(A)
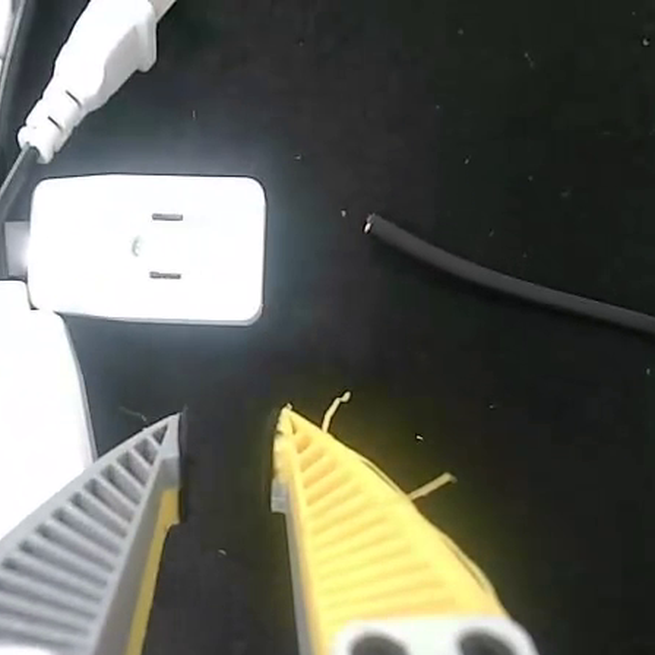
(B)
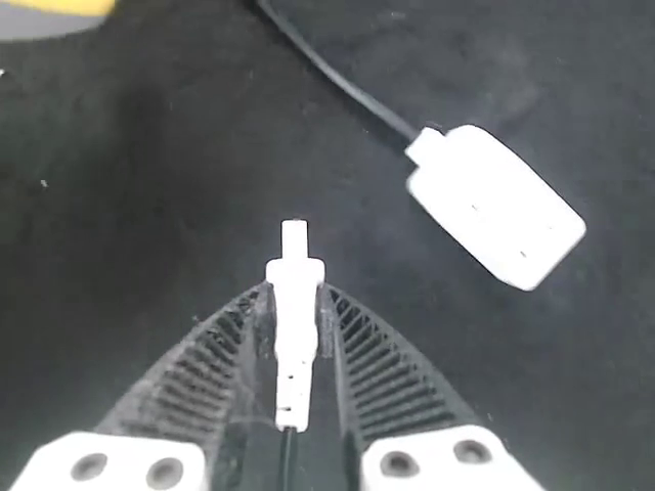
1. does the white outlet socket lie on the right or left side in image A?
left
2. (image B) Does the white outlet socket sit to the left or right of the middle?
right
